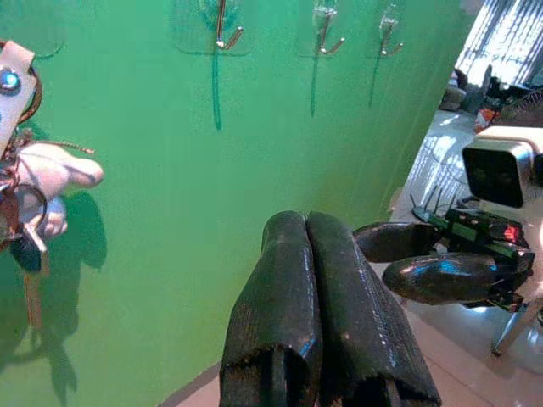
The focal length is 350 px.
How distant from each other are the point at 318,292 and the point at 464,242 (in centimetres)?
15.9

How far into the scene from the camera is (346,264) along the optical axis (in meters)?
0.069

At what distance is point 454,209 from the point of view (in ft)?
0.673

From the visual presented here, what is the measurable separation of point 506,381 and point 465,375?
0.314 ft

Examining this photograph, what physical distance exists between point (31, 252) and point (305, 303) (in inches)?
4.44

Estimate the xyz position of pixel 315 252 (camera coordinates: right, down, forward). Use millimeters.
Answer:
(9, 11, 77)

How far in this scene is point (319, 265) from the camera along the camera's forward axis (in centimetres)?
7.1

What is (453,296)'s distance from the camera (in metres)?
0.162

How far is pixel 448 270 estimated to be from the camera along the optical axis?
158mm

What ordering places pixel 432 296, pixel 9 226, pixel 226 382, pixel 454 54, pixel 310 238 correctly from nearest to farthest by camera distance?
pixel 226 382 → pixel 310 238 → pixel 9 226 → pixel 432 296 → pixel 454 54

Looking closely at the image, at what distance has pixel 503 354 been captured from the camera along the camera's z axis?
85.4 centimetres

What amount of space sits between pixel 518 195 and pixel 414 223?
55 millimetres

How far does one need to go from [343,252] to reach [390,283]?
0.092m

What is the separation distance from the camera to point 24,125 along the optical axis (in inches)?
5.17

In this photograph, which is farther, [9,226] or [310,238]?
[9,226]

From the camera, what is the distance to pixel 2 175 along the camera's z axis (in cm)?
11.0

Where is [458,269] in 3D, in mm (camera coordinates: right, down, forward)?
(85, 31, 160)

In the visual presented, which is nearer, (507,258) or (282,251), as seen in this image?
(282,251)

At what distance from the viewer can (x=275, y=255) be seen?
0.072 metres

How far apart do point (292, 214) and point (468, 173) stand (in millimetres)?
141

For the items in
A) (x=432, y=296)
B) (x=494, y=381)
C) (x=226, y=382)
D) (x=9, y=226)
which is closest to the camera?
(x=226, y=382)

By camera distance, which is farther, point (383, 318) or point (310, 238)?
point (310, 238)

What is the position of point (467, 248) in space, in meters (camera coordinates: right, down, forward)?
(0.106, 0.025, 0.190)
